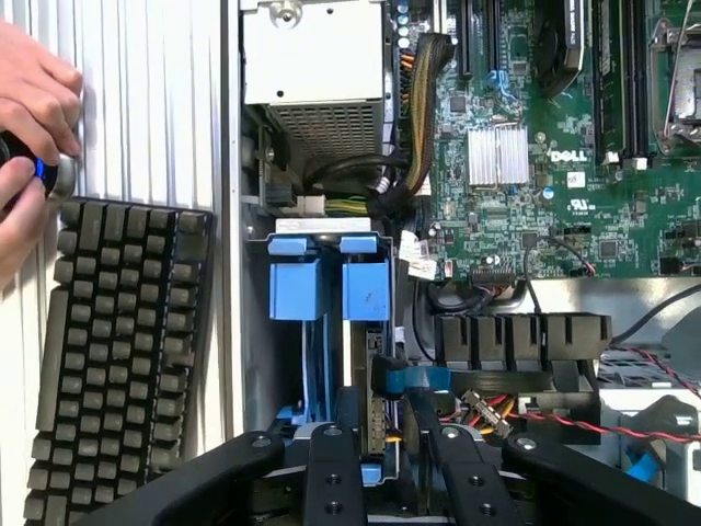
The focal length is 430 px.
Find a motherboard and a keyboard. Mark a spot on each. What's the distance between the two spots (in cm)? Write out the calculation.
Motherboard: pixel (548, 164), depth: about 32.9 cm
Keyboard: pixel (115, 363), depth: about 34.3 cm
Difference in the image plane: about 37.4 cm
Depth difference = 34.3 - 32.9 = 1.4 cm
Distance = sqrt(difference in the image plane^2 + depth difference^2) = sqrt(37.4^2 + 1.4^2) = 37.4 cm
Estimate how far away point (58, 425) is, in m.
0.343
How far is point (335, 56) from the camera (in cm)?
19.3
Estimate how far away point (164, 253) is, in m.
0.341
